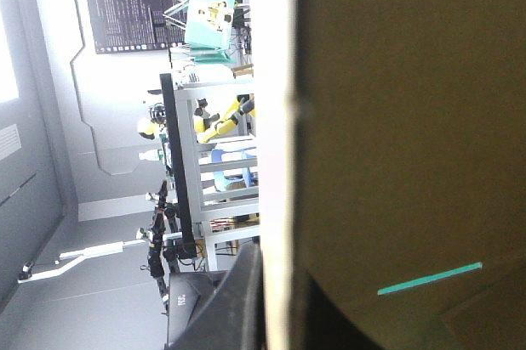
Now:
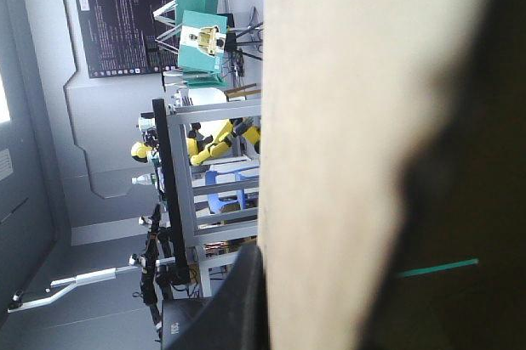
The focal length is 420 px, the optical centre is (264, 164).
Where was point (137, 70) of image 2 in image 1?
[144, 47]
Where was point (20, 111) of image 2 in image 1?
[27, 87]
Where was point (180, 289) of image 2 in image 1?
[187, 263]
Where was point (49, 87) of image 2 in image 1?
[56, 63]
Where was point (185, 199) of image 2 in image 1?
[192, 175]
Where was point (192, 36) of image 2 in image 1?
[200, 11]
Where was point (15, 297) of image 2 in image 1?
[25, 268]
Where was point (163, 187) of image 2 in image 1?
[170, 162]
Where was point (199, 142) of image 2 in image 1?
[206, 120]
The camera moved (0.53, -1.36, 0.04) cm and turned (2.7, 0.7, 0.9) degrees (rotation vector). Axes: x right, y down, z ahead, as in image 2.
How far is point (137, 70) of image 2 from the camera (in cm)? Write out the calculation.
Match in image 1: (144, 47)
Lens distortion: small
Corrected for the turn = (144, 47) rotated by (-2.7, -0.7, -0.9) degrees = (138, 70)
Disparity in x = 138 − 137 = 1 px, too small to triangulate
Estimated depth ≈ 462.8 cm
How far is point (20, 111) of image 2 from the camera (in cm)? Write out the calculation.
Match in image 1: (27, 87)
Lens distortion: small
Corrected for the turn = (27, 87) rotated by (-2.7, -0.7, -0.9) degrees = (21, 111)
Disparity in x = 21 − 20 = 1 px, too small to triangulate
Estimated depth ≈ 428.5 cm
